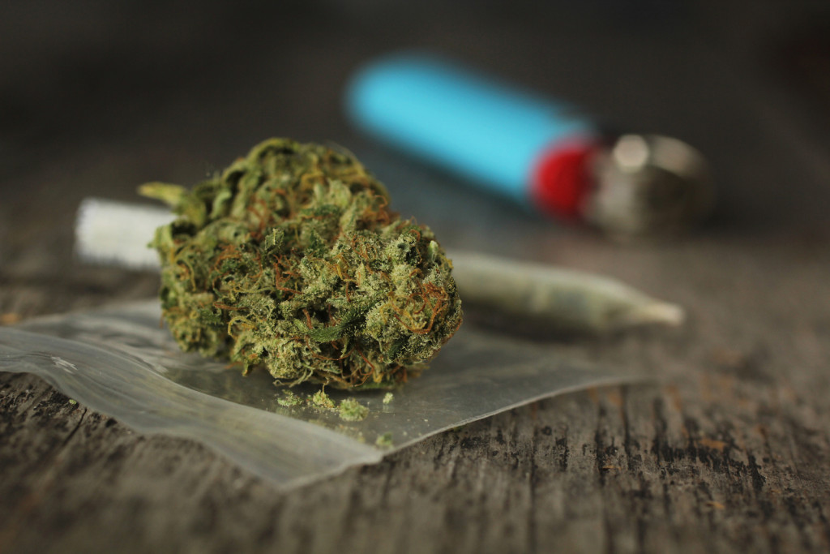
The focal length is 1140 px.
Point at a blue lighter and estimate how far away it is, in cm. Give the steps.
Location: (528, 146)
Edge pixels: (352, 83), (705, 208)
Size in pixels = √((705 − 352)² + (208 − 83)²) = 374 px
Real size ≈ 7.2 cm
Distance = focal length × real size / size in pixels = 1140 × 7.2 / 374 = 21.9 cm
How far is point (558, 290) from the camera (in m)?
0.180
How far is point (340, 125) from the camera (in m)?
0.268
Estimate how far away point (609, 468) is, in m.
0.143
